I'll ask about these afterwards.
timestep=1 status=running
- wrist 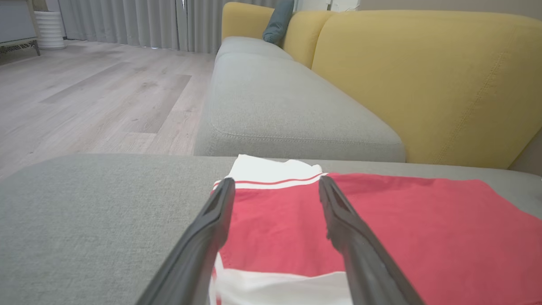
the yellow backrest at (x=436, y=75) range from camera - 56.9cm.
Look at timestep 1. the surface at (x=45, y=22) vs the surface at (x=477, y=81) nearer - The surface at (x=477, y=81).
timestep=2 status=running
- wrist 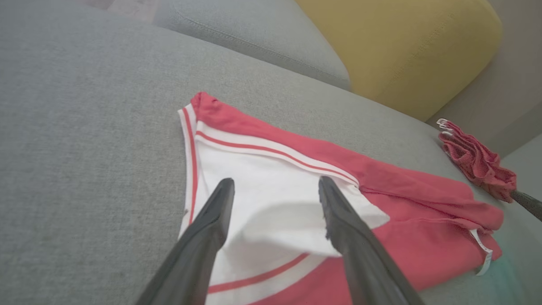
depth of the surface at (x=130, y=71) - 21.9cm.
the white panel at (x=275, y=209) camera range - 16.9cm.
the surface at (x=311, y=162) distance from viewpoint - 20.9cm.
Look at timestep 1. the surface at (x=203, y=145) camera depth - 51.2cm.
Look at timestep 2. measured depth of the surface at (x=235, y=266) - 13.7cm.
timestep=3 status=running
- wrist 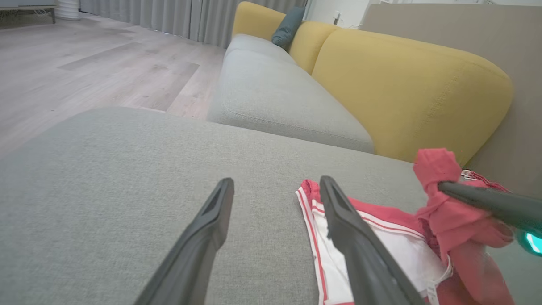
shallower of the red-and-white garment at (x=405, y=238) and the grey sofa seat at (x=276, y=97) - The red-and-white garment.
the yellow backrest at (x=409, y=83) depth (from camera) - 72.0cm.
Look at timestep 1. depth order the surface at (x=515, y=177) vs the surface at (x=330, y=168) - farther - The surface at (x=515, y=177).
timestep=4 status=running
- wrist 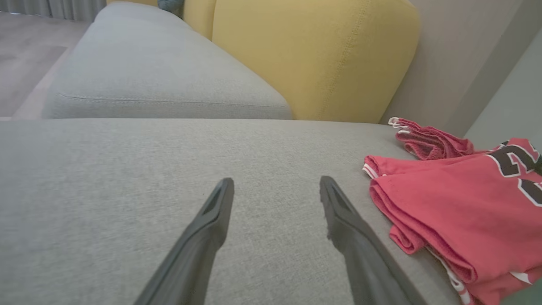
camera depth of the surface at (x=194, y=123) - 32.1cm.
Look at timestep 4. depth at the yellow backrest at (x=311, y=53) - 63.1cm.
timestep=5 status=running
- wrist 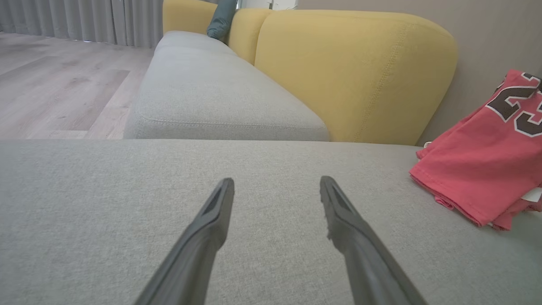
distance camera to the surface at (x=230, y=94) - 65.2cm.
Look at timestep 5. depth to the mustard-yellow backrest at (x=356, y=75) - 65.2cm.
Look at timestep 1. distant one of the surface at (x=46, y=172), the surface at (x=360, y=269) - The surface at (x=46, y=172).
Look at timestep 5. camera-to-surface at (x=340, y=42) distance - 72.6cm.
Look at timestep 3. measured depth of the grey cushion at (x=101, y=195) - 23.0cm.
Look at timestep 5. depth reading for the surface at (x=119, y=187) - 23.1cm.
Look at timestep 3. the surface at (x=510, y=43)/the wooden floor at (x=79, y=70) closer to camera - The surface at (x=510, y=43).
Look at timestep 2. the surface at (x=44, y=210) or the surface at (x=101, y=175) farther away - The surface at (x=101, y=175).
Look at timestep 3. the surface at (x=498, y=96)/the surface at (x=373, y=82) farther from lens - The surface at (x=373, y=82).
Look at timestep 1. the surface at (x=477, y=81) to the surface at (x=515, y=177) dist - 22.7cm.
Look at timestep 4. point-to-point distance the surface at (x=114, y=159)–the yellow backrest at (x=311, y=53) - 57.7cm.
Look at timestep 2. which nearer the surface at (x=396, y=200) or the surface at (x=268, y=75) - The surface at (x=396, y=200).
